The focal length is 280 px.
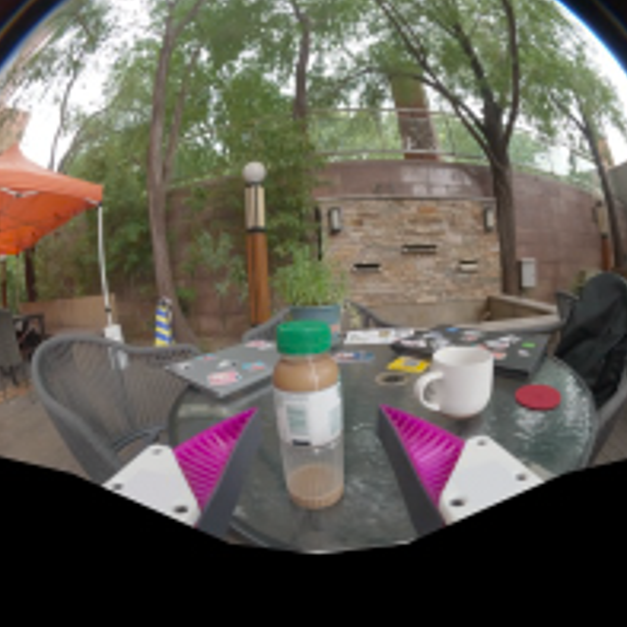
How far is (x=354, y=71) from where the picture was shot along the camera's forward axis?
3052 mm

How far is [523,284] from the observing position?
10.987 feet

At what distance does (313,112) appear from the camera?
3337 mm

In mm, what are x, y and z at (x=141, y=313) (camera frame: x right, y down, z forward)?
(-2432, 25, 3401)

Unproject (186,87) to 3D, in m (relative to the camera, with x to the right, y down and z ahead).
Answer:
(-1.891, -3.251, 2.664)

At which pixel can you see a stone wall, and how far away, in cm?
(415, 240), 349.9 cm

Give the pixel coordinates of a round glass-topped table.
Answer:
[377, 491]

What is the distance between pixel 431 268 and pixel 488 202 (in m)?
1.434

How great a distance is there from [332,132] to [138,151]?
2.717 meters

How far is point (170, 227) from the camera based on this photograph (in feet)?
10.756

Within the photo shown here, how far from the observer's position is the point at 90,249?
8.871ft

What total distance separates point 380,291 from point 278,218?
1.648 meters

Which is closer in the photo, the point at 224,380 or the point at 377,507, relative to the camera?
the point at 377,507

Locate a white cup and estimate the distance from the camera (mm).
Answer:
(459,383), 307 mm

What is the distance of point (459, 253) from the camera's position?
3.447m

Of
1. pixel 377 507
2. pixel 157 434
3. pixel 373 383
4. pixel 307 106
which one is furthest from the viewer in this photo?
pixel 307 106

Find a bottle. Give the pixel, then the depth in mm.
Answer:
(310, 415), 191 mm

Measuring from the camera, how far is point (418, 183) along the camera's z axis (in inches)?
134.91

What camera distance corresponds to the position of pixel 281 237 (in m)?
3.107

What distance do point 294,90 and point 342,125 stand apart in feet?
2.912

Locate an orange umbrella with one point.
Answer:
(17,198)

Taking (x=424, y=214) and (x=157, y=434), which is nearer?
(x=157, y=434)
